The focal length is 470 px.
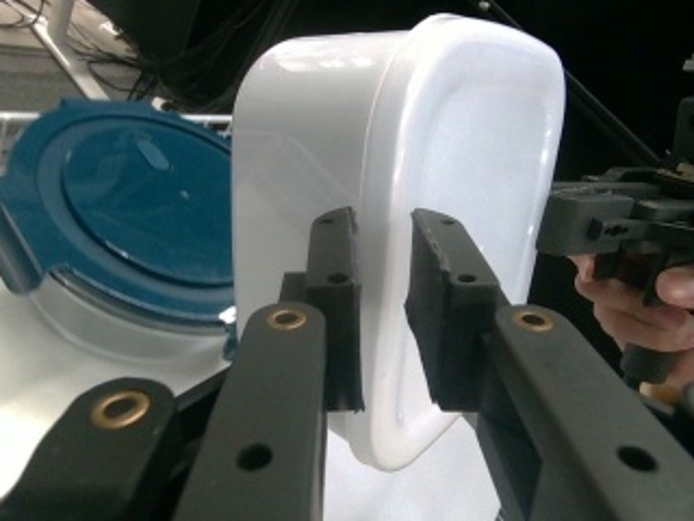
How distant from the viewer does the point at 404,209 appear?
11.2cm

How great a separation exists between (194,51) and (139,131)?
1512 mm

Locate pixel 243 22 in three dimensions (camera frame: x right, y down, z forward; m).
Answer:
(-0.312, -0.723, 1.430)

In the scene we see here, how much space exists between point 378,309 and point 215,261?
129mm

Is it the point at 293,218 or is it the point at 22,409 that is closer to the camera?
the point at 293,218

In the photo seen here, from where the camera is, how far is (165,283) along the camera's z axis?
8.07 inches

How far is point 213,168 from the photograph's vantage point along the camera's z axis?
0.276m

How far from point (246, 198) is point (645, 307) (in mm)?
185

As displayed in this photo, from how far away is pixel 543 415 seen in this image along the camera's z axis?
0.184ft

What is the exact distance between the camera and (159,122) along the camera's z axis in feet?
0.900

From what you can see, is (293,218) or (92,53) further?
(92,53)

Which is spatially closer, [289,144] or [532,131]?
[289,144]

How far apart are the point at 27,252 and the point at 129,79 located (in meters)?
1.854

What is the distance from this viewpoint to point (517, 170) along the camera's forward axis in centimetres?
17.7

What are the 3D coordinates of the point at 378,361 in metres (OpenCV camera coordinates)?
(0.008, 0.027, 0.124)

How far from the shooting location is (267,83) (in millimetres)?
141

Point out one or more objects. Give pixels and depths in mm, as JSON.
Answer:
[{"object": "blue clip lid", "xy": [124, 213], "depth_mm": 213}, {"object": "white plastic container", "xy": [400, 207], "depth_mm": 111}]

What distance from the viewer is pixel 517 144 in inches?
6.79
